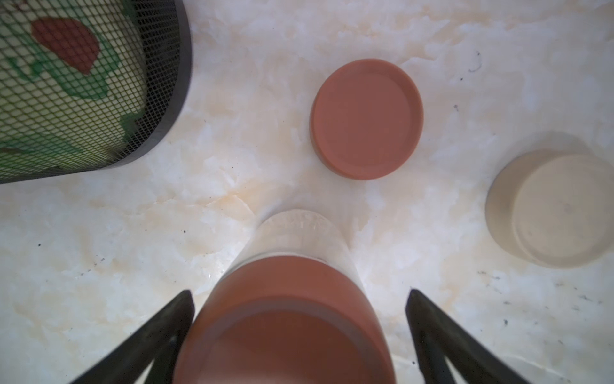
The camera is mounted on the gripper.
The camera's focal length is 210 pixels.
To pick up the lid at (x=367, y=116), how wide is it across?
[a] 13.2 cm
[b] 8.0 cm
[b] 8.0 cm
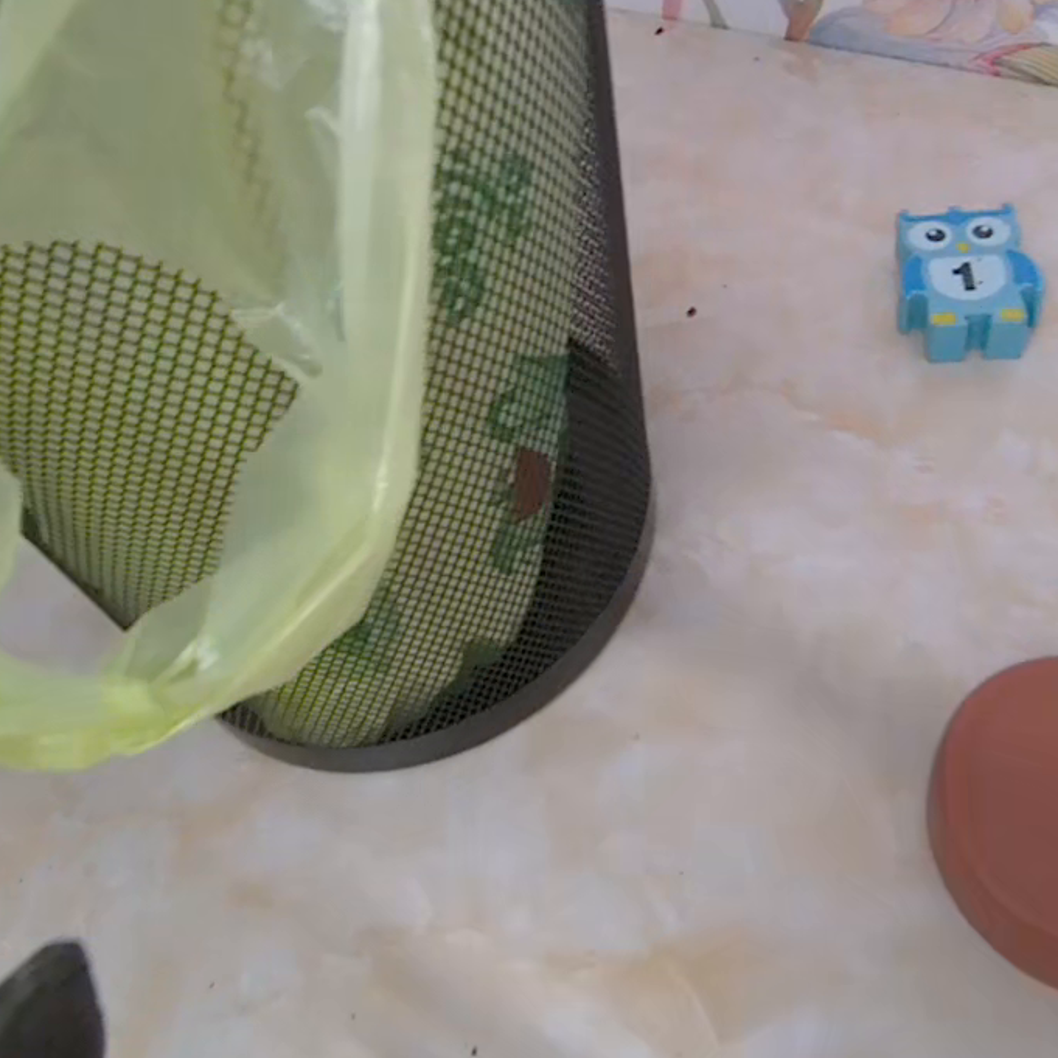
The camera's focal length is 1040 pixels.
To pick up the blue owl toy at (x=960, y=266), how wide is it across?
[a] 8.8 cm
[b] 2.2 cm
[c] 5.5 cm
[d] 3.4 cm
[c] 5.5 cm
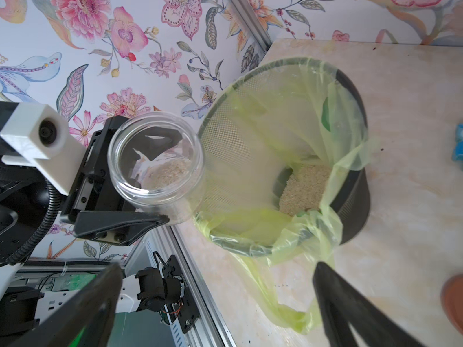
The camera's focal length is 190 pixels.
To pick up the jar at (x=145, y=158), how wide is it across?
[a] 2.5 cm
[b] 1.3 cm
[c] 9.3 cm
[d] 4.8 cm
[c] 9.3 cm
